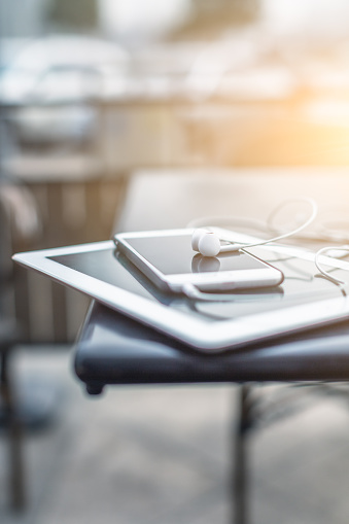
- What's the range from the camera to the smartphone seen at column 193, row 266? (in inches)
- 21.2 inches
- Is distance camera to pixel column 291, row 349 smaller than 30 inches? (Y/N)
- Y
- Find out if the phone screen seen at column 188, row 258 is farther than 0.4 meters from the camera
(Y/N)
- Y
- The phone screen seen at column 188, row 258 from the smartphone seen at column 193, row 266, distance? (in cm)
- 1.7 centimeters
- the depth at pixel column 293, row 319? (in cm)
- 47.2 centimeters
